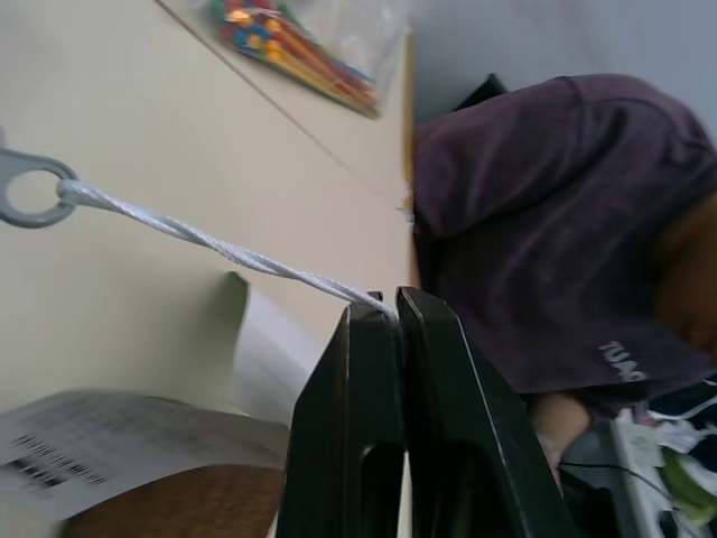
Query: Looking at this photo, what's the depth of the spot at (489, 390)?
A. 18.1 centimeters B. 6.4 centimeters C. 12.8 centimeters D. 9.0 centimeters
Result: B
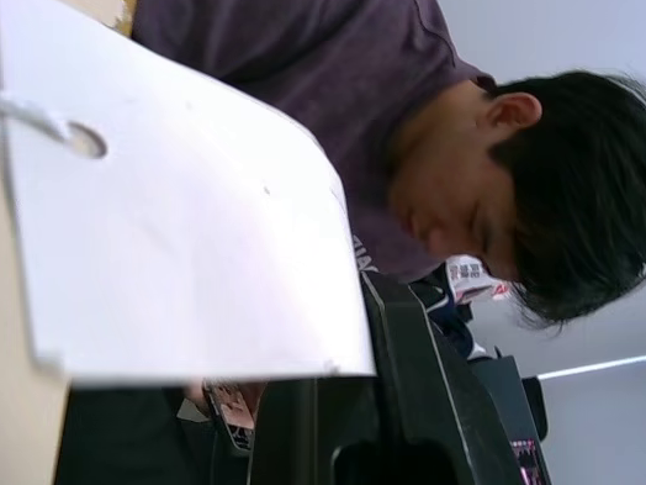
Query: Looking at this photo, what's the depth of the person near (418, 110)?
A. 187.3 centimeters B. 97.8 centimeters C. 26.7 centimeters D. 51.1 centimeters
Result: D
